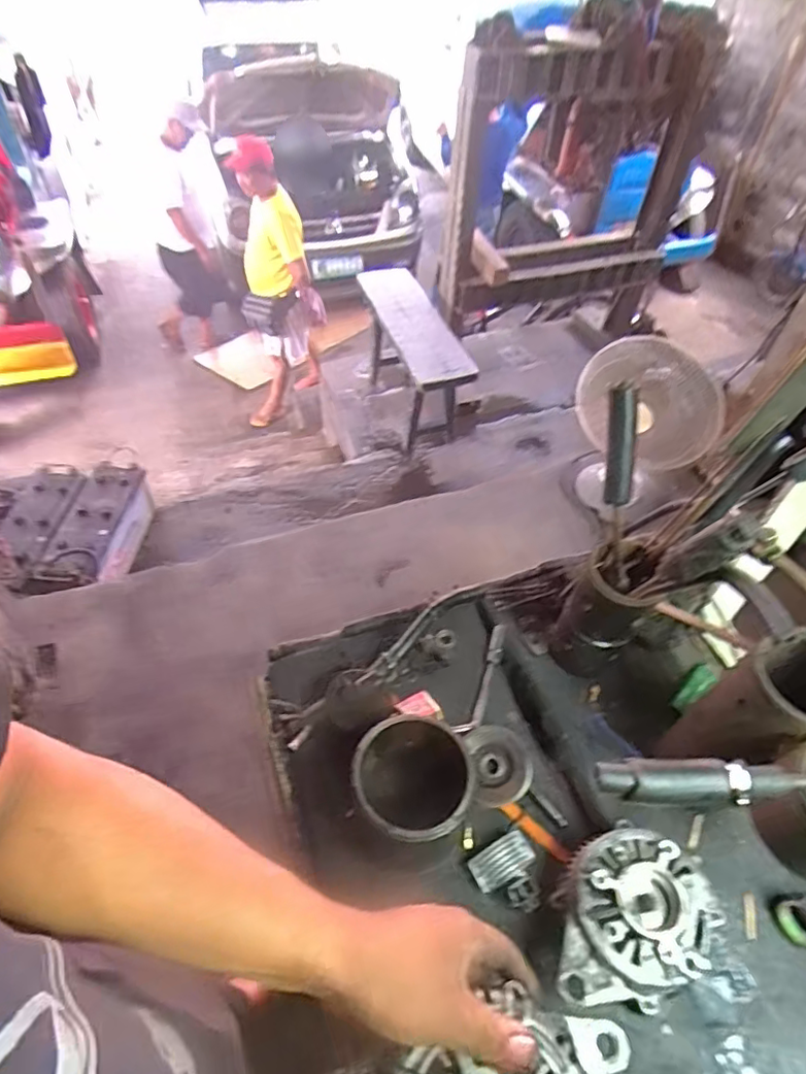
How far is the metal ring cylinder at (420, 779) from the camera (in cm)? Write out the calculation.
Endpoints: (412, 715), (412, 844)
Real size ≈ 12.6 cm
Size in the image = 844 - 715 = 129 px
Focal length ≈ 590 px
Distance = focal length · real size / size in the image = 590 · 12.6 / 129 = 57.6 cm
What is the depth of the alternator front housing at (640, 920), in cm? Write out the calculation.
Endpoints: (642, 829), (643, 1013)
Real size ≈ 16.2 cm
Size in the image = √((643 - 642)² + (1013 - 829)²) = 184 px
Distance = focal length · real size / size in the image = 590 · 16.2 / 184 = 51.9 cm
